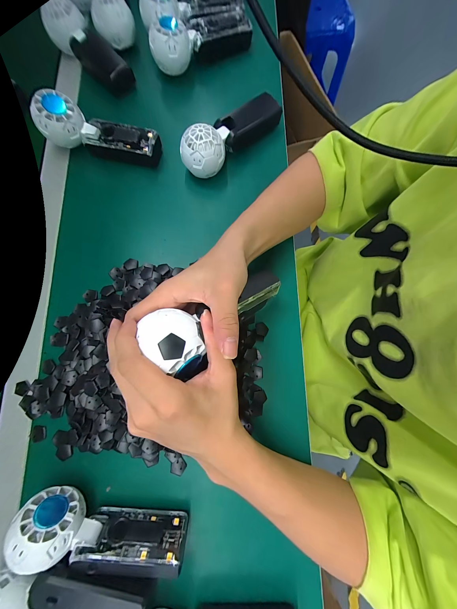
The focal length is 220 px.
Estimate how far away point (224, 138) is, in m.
0.299
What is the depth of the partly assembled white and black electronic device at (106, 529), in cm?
22.8
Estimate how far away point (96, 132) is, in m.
0.300
